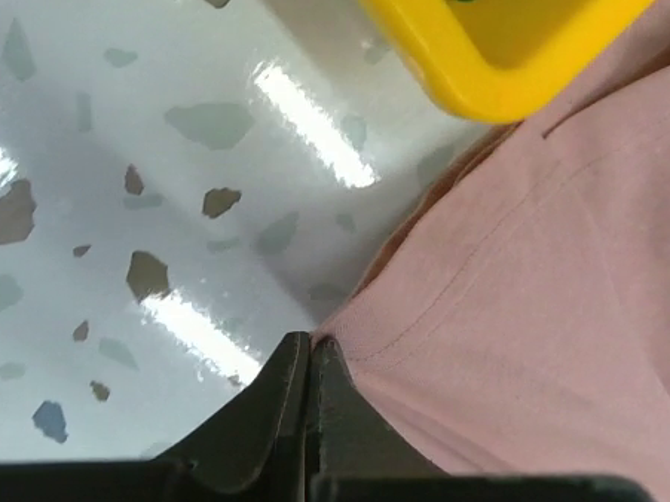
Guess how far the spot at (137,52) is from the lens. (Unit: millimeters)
159
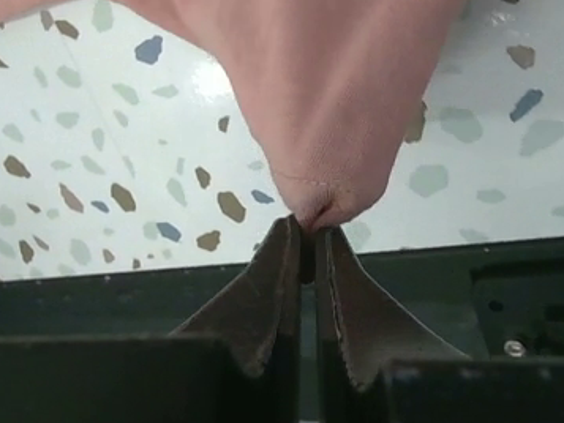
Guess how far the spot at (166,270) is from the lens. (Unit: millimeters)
375
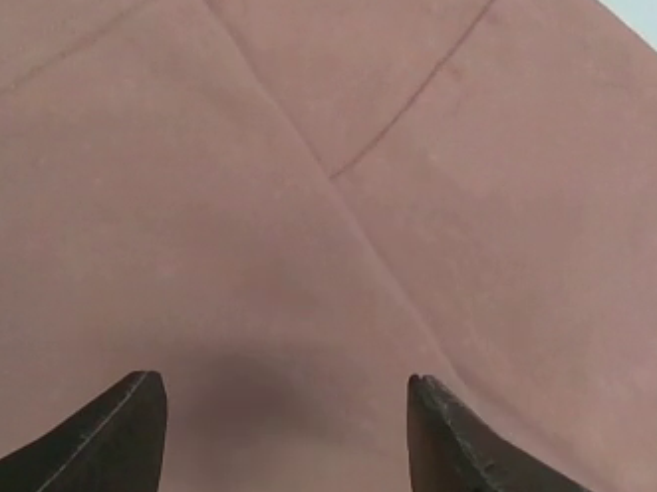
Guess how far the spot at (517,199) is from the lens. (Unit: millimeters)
227
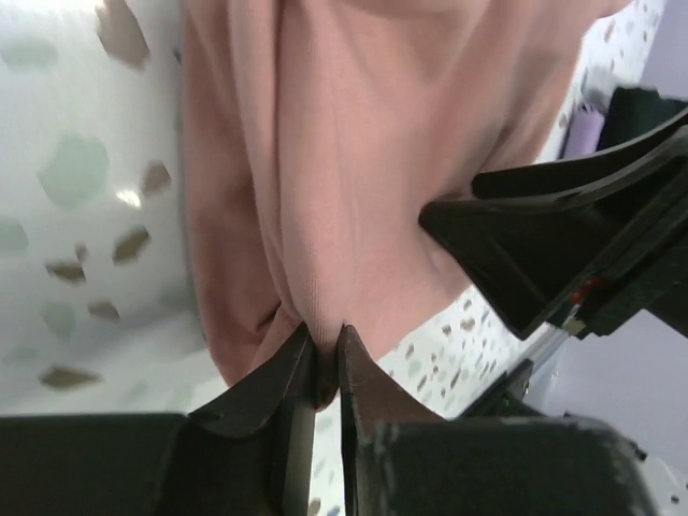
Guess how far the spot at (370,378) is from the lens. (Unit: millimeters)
94
